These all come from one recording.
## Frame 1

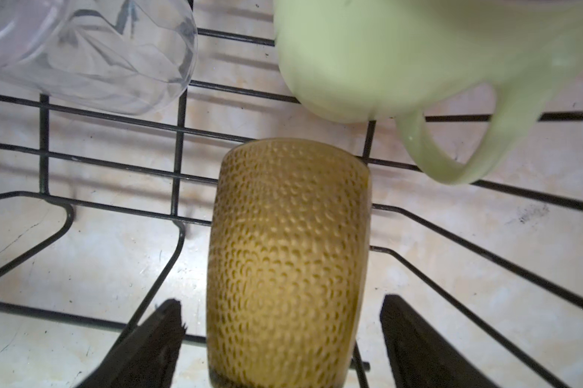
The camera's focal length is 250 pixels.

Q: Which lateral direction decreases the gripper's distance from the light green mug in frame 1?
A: right
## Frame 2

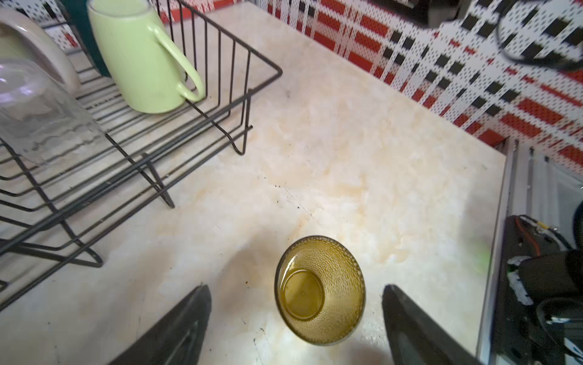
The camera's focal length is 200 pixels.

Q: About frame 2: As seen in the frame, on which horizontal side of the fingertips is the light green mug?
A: left
